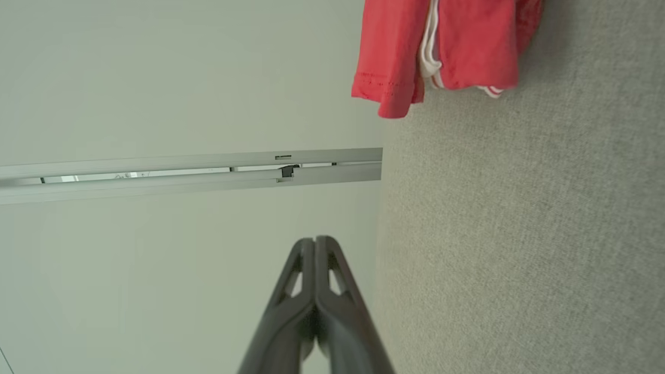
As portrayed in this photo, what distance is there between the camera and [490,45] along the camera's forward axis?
0.564 feet

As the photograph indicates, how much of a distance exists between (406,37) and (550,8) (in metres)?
0.067

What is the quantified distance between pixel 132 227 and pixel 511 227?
2.580 feet

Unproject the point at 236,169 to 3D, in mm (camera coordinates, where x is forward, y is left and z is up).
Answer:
(794, 207, 37)

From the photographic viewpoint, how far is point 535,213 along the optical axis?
0.198m

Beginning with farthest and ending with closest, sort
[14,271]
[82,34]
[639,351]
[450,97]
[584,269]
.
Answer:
[14,271], [82,34], [450,97], [584,269], [639,351]

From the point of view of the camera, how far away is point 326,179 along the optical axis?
2.727 ft

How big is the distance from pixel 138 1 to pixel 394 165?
57.9 centimetres

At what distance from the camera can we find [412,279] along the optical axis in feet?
1.162

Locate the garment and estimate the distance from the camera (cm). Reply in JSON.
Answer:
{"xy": [450, 16], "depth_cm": 18.3}

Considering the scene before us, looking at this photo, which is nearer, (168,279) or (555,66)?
(555,66)

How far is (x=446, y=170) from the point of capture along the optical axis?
0.288 metres

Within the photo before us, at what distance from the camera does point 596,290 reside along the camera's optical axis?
16.4 cm

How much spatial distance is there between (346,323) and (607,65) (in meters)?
0.157

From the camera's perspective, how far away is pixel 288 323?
0.073 metres

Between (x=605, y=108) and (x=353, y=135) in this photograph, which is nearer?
(x=605, y=108)

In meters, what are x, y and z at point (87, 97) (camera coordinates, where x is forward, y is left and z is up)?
(0.694, 0.475, 0.175)

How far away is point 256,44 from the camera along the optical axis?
28.60 inches
